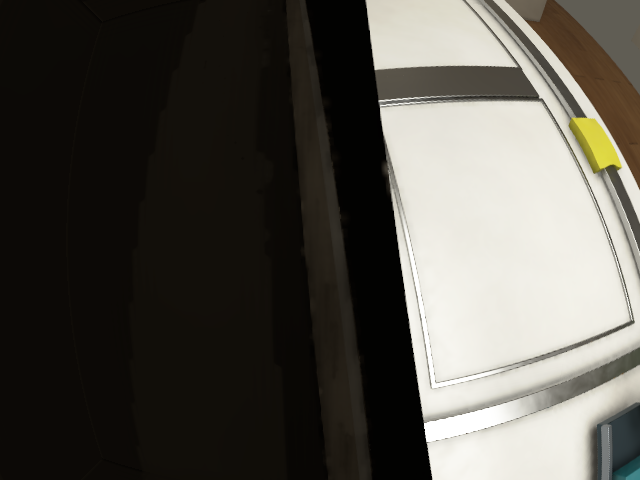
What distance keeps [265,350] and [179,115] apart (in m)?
0.145

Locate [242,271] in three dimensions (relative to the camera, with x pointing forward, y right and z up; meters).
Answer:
(0.175, -0.043, -0.017)

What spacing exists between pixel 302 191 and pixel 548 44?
293.9 centimetres

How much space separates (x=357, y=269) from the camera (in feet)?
0.310

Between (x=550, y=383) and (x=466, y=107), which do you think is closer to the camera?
(x=550, y=383)

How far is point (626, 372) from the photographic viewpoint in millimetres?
331

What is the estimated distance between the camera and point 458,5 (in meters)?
0.721

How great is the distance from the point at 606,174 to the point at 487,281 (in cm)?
36.9

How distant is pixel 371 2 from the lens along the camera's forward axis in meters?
0.749

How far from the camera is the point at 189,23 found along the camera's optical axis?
0.406ft

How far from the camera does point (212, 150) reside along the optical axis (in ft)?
0.492

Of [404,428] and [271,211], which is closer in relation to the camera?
[404,428]

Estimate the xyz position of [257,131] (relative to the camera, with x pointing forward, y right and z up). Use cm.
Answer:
(25.8, -5.2, 9.1)

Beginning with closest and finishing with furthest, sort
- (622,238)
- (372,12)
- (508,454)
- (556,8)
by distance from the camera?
(508,454)
(622,238)
(372,12)
(556,8)

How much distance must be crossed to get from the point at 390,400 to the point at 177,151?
0.369ft

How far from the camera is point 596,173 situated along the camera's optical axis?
471 mm

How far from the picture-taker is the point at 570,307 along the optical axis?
392 mm

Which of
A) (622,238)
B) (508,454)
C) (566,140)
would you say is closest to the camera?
(508,454)

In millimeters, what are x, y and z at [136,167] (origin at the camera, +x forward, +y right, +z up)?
(84, -55, 22)

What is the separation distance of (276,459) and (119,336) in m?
0.153

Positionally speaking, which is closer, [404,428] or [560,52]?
[404,428]

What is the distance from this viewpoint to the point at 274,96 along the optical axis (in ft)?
1.227

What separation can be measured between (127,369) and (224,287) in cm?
7.9
